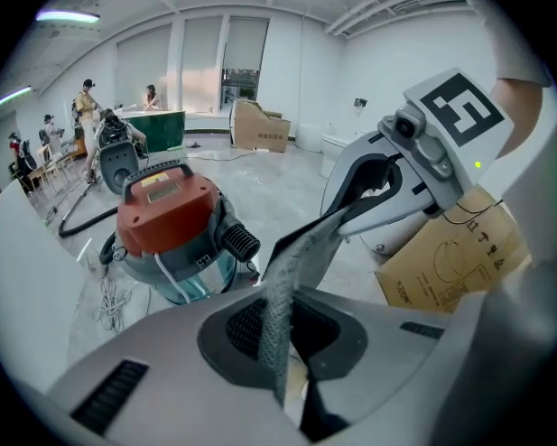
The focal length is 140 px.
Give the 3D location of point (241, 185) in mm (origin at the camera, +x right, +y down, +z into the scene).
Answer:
(-298, -302, 1051)

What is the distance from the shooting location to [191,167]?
1.166m

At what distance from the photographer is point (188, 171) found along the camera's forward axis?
0.240m

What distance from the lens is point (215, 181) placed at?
1029mm

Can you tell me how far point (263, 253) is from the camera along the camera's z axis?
656 mm

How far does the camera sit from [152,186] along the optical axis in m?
0.206

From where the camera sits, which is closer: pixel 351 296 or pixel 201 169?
pixel 351 296

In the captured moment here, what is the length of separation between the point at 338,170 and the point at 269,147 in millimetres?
2010

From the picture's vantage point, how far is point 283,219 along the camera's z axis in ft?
2.796

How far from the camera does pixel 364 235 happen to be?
0.831 m

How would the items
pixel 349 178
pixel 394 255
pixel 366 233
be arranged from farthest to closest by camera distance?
pixel 366 233, pixel 394 255, pixel 349 178

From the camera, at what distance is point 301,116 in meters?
2.400

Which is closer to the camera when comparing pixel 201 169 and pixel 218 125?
pixel 201 169

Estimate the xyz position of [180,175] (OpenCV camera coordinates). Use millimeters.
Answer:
(-210, -100, 243)

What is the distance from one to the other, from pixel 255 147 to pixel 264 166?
625mm

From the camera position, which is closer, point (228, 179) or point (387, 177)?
point (387, 177)

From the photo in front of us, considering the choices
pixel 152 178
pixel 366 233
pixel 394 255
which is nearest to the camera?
pixel 152 178

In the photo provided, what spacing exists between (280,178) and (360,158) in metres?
1.212

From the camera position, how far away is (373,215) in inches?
4.19

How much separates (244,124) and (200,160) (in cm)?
77.4

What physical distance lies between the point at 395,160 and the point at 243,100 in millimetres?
2033

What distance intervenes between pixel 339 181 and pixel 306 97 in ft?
10.633

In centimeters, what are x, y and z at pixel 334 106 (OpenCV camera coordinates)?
(113.2, -233.4, 210.0)
